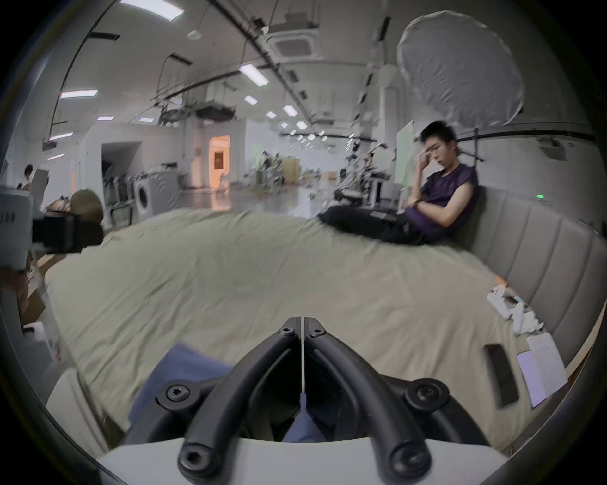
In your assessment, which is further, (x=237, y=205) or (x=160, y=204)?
(x=237, y=205)

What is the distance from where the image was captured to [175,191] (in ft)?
7.573

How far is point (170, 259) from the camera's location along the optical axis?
19.07 inches

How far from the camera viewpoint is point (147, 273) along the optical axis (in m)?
0.398

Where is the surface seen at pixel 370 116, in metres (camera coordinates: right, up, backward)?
(2.643, 5.024, -5.684)

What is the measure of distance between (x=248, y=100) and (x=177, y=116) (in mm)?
3020

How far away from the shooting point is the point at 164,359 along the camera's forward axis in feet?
0.628

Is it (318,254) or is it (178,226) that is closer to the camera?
(318,254)

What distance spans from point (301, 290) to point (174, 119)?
865.1cm

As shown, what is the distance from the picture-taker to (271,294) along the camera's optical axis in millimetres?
396

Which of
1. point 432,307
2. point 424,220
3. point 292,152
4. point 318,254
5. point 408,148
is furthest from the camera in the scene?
point 292,152

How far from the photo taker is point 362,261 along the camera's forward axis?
56.5 centimetres

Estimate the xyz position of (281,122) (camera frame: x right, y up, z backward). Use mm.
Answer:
(-934, 5015, -6379)

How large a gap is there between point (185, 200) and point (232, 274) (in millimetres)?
5323

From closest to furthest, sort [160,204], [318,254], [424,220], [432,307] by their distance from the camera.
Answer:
1. [432,307]
2. [318,254]
3. [424,220]
4. [160,204]

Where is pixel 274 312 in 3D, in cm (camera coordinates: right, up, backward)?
(-6.0, -14.1, -34.0)

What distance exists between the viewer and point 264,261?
1.759 feet

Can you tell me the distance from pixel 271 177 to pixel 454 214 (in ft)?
20.255

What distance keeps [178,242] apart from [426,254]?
102.1cm

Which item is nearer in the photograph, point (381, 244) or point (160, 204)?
point (381, 244)

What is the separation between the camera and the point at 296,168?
262.01 inches

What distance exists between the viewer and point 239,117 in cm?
607.6

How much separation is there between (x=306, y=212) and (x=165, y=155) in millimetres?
6602
